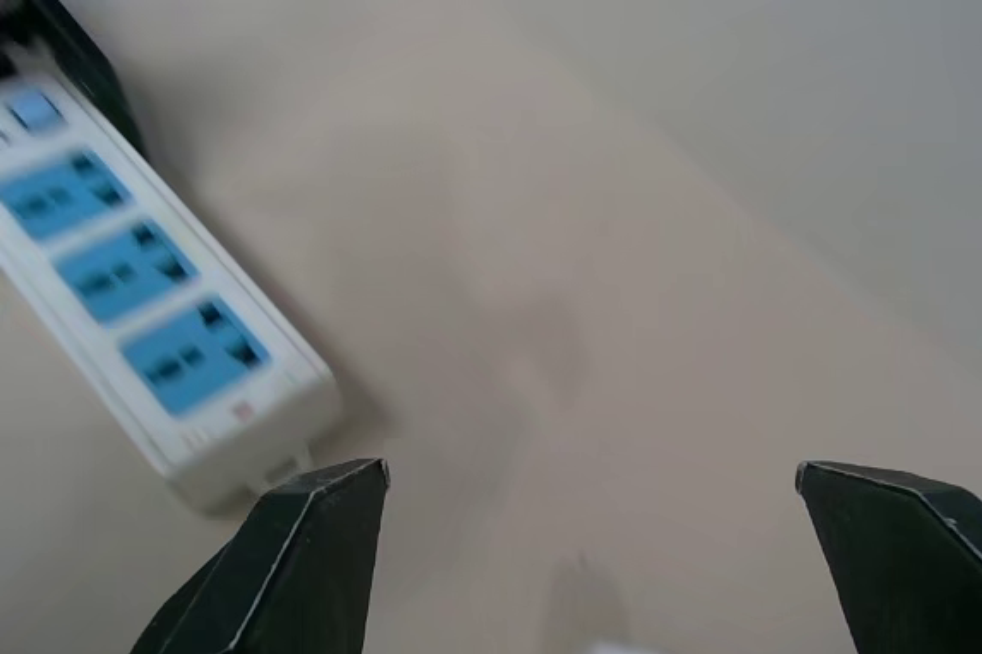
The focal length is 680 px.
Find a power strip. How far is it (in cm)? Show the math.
Position in the image: (196, 363)
Edge pixels: (67, 351), (205, 230)
Span in the image = sqrt((205 - 67)**2 + (351 - 230)**2) = 184 px
Actual span ~ 5.7 cm
Distance = focal length * actual span / span in the image = 680 * 5.7 / 184 = 21.1 cm
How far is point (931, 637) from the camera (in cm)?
7.2
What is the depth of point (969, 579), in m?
0.07
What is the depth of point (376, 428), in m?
0.23
